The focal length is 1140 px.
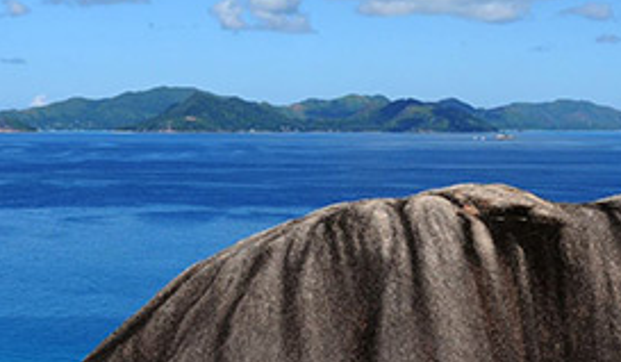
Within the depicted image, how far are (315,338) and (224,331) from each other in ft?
3.02

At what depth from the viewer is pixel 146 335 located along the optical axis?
1191 cm

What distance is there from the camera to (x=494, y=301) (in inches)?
453

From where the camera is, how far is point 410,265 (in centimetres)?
1166

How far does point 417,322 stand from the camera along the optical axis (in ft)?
37.0

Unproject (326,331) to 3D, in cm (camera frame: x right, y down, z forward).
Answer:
(16, 150, 1141)

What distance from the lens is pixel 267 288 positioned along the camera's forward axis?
11630 millimetres

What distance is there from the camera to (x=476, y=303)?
37.7 ft

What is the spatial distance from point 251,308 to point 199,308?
617 mm

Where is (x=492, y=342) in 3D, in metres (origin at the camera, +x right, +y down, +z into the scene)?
(1.76, 1.58, 11.30)

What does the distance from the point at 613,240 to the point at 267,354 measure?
3.70m

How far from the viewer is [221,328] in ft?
37.6

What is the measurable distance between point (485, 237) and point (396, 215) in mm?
972

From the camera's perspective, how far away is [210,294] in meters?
11.9

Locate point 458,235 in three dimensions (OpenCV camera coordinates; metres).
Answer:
(1.51, 0.57, 11.96)

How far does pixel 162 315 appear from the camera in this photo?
12.0 metres

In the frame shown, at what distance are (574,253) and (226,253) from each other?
3608 mm

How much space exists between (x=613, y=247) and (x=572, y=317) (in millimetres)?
920
